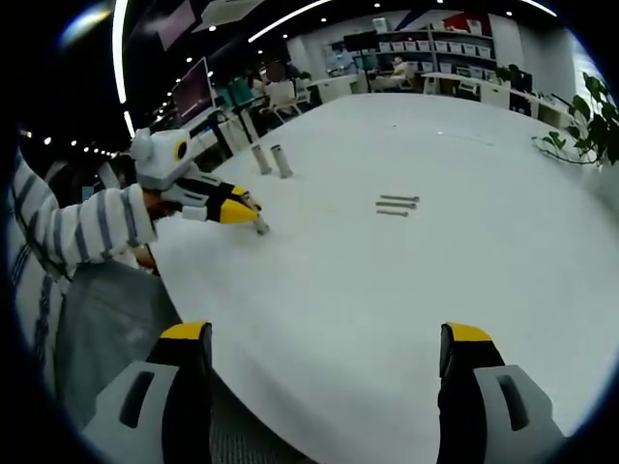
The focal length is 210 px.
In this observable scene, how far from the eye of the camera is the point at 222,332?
0.184 meters

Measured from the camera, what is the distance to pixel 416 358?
125 mm

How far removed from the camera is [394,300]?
0.541 feet

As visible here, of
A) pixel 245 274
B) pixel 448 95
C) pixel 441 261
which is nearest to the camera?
pixel 441 261

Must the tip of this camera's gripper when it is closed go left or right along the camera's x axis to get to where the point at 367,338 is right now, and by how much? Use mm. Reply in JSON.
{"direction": "right", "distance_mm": 35}

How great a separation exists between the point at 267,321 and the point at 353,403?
11.1 centimetres

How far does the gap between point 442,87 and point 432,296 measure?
5159 mm

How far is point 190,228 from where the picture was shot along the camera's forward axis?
0.359 meters

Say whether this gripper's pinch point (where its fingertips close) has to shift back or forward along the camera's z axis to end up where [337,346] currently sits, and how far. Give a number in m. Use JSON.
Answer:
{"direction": "forward", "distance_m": 0.025}

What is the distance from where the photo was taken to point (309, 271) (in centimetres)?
21.3

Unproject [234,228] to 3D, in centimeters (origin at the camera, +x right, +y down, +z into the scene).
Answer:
(-13.5, -1.2, 30.7)

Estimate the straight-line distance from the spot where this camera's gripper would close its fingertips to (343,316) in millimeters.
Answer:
47

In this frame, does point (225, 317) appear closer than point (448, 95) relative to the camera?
Yes

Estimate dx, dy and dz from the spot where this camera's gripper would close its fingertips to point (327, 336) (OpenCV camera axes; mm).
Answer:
(3, 24, 33)

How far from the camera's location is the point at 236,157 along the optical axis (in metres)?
0.601

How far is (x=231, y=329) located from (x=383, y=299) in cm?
15.5

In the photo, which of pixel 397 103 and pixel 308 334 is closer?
pixel 308 334

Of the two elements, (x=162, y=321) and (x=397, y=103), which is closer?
(x=162, y=321)

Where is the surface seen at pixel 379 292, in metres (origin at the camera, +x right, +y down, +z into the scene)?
(0.054, 0.051, 0.175)

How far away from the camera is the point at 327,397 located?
4.78 inches

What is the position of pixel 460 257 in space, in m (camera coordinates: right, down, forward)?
(0.142, 0.022, 0.170)

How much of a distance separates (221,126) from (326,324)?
2.168 metres

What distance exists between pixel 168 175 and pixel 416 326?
29.9 cm

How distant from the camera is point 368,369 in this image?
0.130 m

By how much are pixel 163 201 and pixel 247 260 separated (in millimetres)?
140

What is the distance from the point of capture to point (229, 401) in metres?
0.129

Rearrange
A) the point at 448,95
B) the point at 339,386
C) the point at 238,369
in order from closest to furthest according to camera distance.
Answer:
the point at 339,386, the point at 238,369, the point at 448,95
